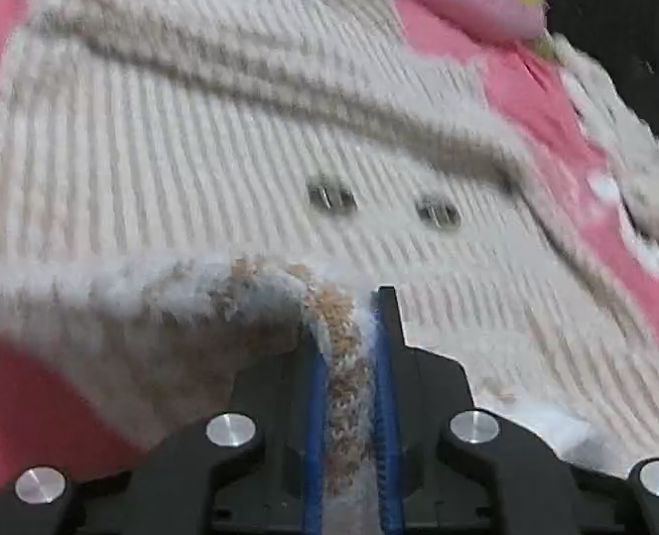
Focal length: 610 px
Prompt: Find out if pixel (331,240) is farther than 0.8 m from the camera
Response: no

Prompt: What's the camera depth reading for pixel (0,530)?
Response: 0.061 m

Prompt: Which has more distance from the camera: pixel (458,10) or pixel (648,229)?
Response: pixel (458,10)

